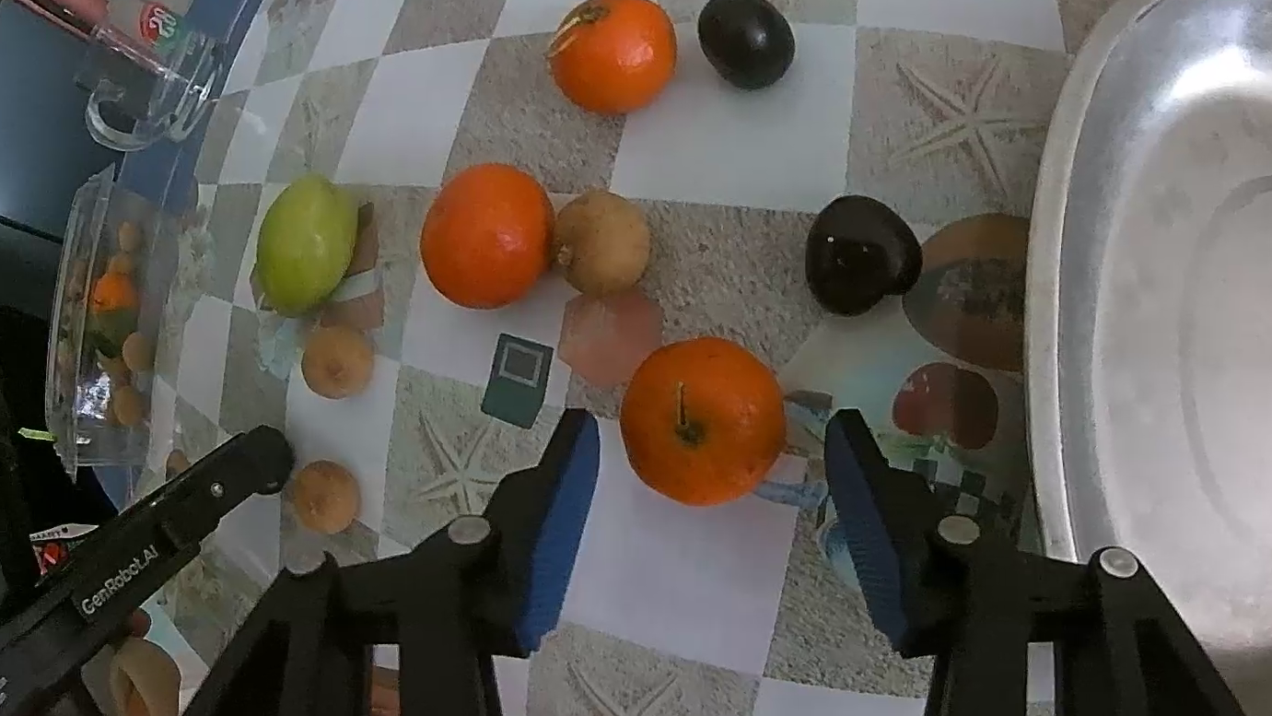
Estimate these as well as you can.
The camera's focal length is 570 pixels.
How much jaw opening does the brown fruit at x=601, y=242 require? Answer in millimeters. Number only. 24
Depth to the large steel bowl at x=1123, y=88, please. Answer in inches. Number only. 4.4
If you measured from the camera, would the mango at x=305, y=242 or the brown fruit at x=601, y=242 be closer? brown fruit
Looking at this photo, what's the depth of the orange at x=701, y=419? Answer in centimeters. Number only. 11.3
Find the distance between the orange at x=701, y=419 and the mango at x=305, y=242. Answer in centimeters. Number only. 14.9
